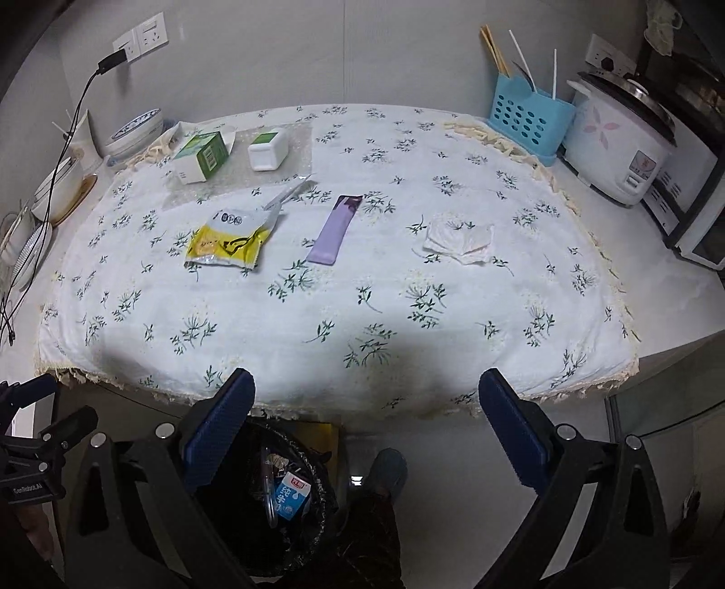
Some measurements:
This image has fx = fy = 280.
- How far into the scene is the yellow snack bag seen at (x=231, y=240), counting from the camera (cm)? No need to be exact.
- Around 26 cm.
- Tell me how far into the scene the green-and-white box seen at (x=202, y=156) sits, measured from the camera. In cm, please. No need to be exact.
- Around 30 cm.
- which is nearer, the blue utensil basket seen at (x=528, y=120) or the black-lined trash bin seen at (x=317, y=512)
- The black-lined trash bin.
- Camera distance of the crumpled white tissue seen at (x=460, y=238) (cm)? No need to be exact.
- Around 28 cm.
- Is the floral tablecloth seen at (x=363, y=290) farther from the camera than the blue milk carton seen at (x=291, y=495), or is it the other way around?
- The blue milk carton.
- Depth order question: does the small white container seen at (x=268, y=148) come after the point at (x=318, y=324) going away from the camera? Answer yes or no.
- Yes.
- In three-dimensional space, how far apart are the floral tablecloth seen at (x=363, y=290) and the blue milk carton seen at (x=291, y=495) (cm)? No need to be exact.
- Around 52 cm.
- In this picture, how far from the camera is the purple wrapper seen at (x=335, y=229) (cm)? No need to be exact.
- Around 28 cm.
